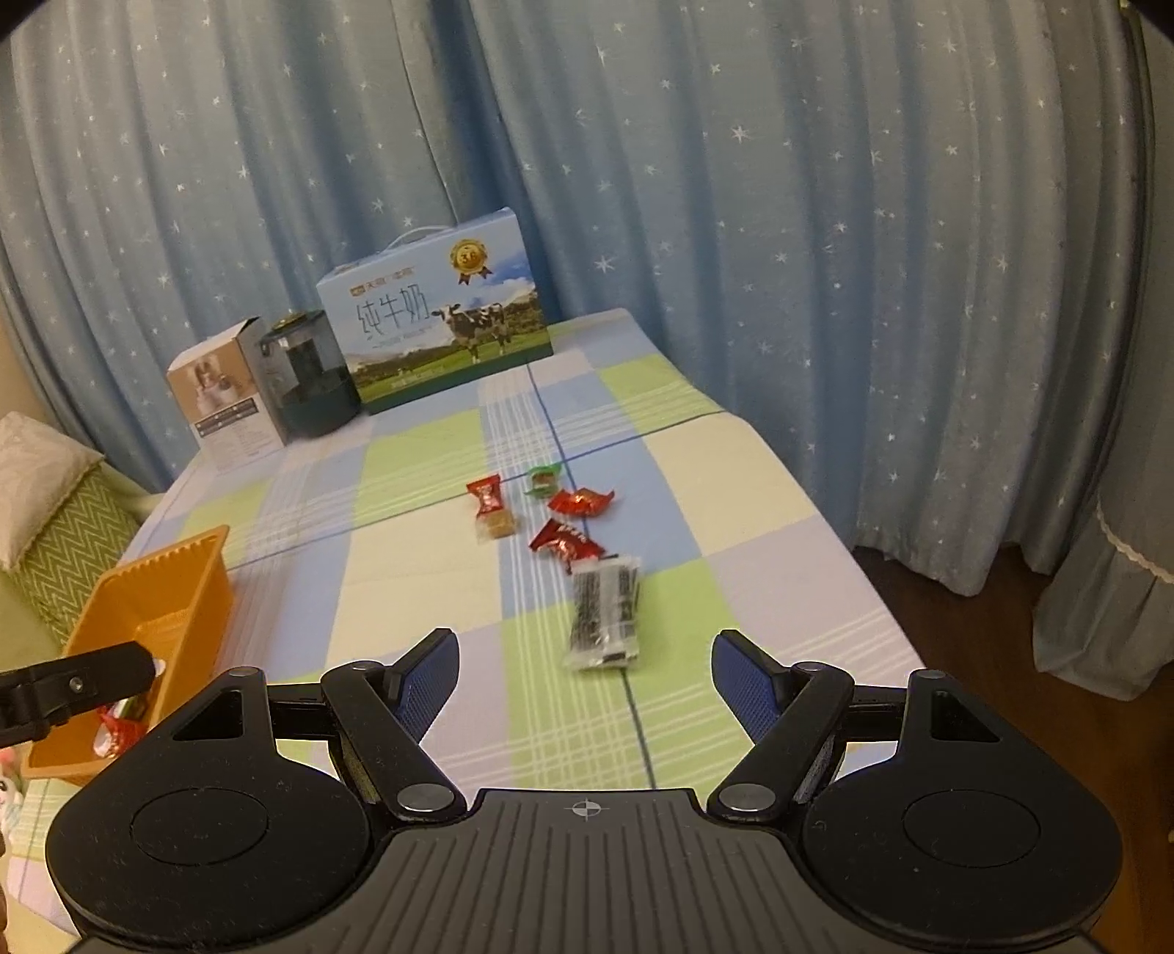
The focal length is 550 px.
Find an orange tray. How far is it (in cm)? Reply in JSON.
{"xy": [169, 601], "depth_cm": 45.7}
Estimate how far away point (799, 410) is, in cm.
94.7
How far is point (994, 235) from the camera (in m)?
0.654
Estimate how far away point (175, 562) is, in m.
0.445
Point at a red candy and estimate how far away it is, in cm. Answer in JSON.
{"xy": [585, 501], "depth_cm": 43.8}
